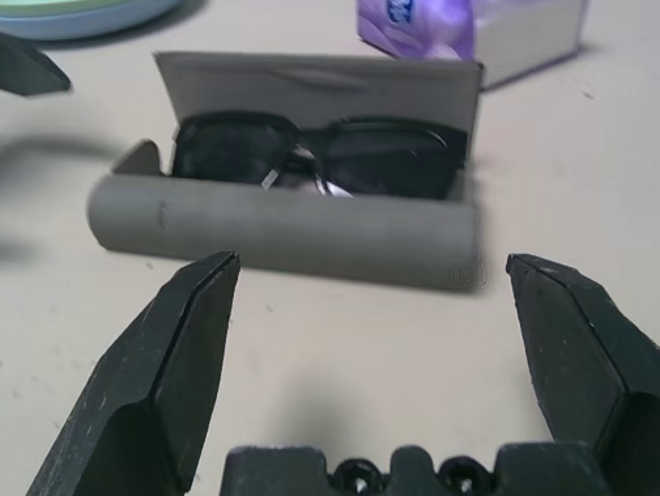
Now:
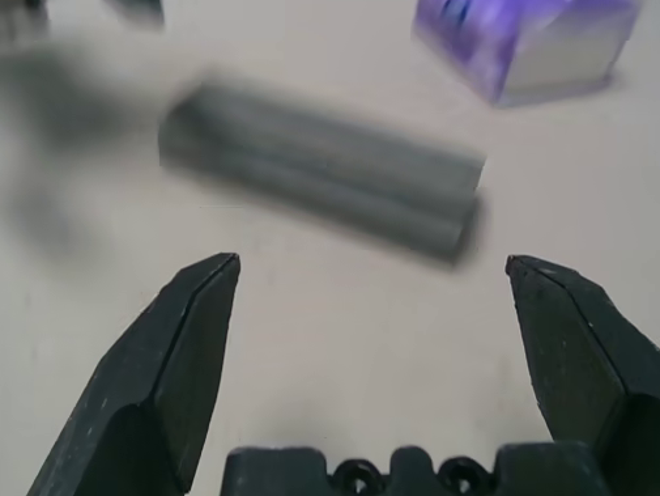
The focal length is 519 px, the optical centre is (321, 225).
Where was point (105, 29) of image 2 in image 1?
[21, 105]
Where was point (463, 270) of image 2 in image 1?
[484, 290]
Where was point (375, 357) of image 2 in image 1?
[403, 434]
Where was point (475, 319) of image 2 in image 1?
[516, 351]
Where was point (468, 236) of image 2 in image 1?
[478, 247]
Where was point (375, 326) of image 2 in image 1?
[394, 390]
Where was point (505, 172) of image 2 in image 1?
[499, 163]
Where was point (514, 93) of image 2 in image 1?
[485, 77]
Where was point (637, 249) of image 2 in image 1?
out of view
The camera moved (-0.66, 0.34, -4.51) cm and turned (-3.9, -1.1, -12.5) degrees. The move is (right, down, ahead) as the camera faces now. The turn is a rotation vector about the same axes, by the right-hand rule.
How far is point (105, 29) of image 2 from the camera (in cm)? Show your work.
In image 1: (21, 105)
Lens distortion: small
With the camera's turn undone = (21, 105) rotated by (3.9, 1.1, 12.5) degrees = (65, 7)
Shift in x = 65 − 105 = -40 px
Pixels from centre = 65 − 321 = -256 px
Depth = (focal length × move right − pixels from centre × move ahead) / shift = (519 × (-0.66) − (-256) × (-4.51)) / (-40) = (-342.54 − 1154.56) / (-40) = -1497.1 / (-40) = 37.4 cm
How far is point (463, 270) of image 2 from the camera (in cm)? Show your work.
In image 1: (484, 290)
Lens distortion: small
With the camera's turn undone = (484, 290) rotated by (3.9, 1.1, 12.5) degrees = (479, 290)
Shift in y = 290 − 270 = 20 px
Pixels from centre = 290 − 225 = 65 px
Depth = (focal length × move down − pixels from centre × move ahead) / shift = (519 × 0.34 − 65 × (-4.51)) / 20 = (176.46 − (-293.15)) / 20 = 469.61 / 20 = 23.5 cm
